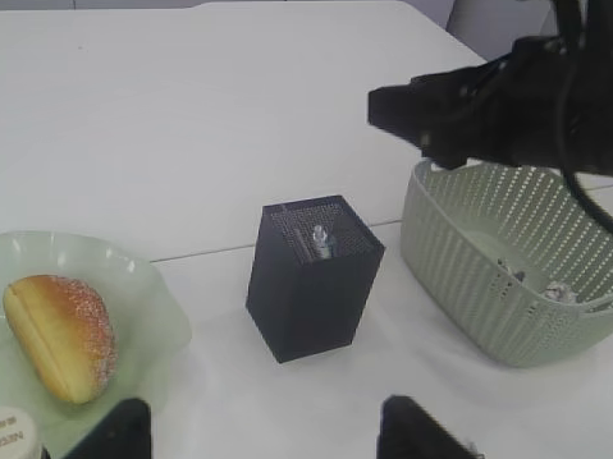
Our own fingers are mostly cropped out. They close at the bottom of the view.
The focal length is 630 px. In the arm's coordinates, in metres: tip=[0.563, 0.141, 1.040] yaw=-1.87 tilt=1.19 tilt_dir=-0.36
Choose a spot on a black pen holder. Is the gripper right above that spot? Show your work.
Black pen holder: at (319, 256)
Spot straight below the gripper: below the picture
Gap right in the picture ≈ 0.071 m
Gap up in the picture ≈ 0.271 m
Picture right, in the arm's axes = (cos(yaw), sin(yaw)) = (cos(-1.87), sin(-1.87)) = (-0.295, -0.956)
Picture up, in the arm's axes = (-sin(yaw), cos(yaw)) = (0.956, -0.295)
Move = gap right × picture right + gap up × picture up = 0.071 × (-0.295, -0.956) + 0.271 × (0.956, -0.295) = (0.238, -0.148) m
New position = tip + move = (0.563, 0.141) + (0.238, -0.148) = (0.801, -0.007) m
Length of the move = √(0.238² + (-0.148)²) = 0.280 m
Lined up (within 0.02 m)? 0.280 ≥ 0.02, so no
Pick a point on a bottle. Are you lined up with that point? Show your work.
Bottle: at (3, 458)
Spot straight below the gripper: below the picture
Gap right in the picture ≈ -0.082 m
Gap up in the picture ≈ 0.065 m
Picture right, in the arm's axes = (cos(yaw), sin(yaw)) = (cos(-1.87), sin(-1.87)) = (-0.295, -0.956)
Picture up, in the arm's axes = (-sin(yaw), cos(yaw)) = (0.956, -0.295)
Move = gap right × picture right + gap up × picture up = -0.082 × (-0.295, -0.956) + 0.065 × (0.956, -0.295) = (0.086, 0.059) m
New position = tip + move = (0.563, 0.141) + (0.086, 0.059) = (0.649, 0.200) m
Length of the move = √(0.086² + 0.059²) = 0.104 m
Lined up (within 0.02 m)? 0.104 ≥ 0.02, so no
